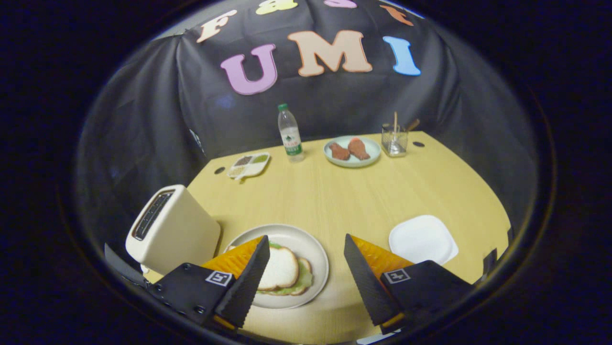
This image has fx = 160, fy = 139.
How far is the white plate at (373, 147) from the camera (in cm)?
60.6
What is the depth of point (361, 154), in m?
0.53
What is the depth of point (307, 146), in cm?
72.2
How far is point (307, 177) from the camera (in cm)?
49.5
